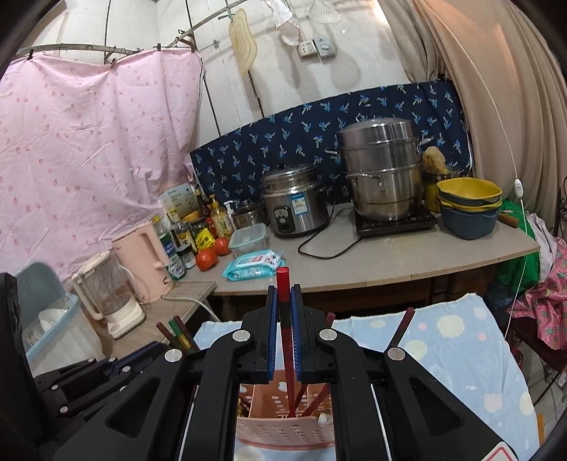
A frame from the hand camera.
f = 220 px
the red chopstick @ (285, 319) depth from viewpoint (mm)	115
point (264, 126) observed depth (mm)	967
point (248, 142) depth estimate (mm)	1027
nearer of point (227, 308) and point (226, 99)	point (227, 308)
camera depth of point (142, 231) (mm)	575
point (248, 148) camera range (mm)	1040
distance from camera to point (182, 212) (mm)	1060
